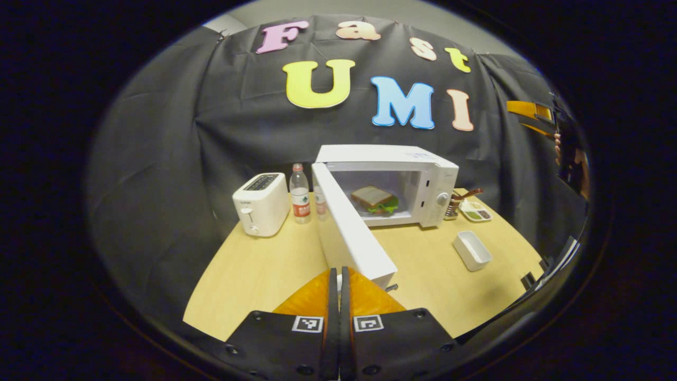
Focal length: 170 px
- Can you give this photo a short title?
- Robot gripper at a kitchen setup
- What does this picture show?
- A fisheye view shows a gripper facing a wooden table with an open white microwave holding a sandwich, along with a toaster, a bottle and a small white container, in front of a black backdrop with colorful letters.
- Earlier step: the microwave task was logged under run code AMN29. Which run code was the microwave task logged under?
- The microwave task was logged under run code AMN29.
- Could you figure out which of the spot at pixel (309, 156) and the spot located at (452, 209) is farther away?
- the spot at pixel (309, 156)
- what depth is the white microwave located at (423, 180) at
(Unit: inches)
- 19.1 inches
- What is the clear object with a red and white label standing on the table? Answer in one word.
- Bottle
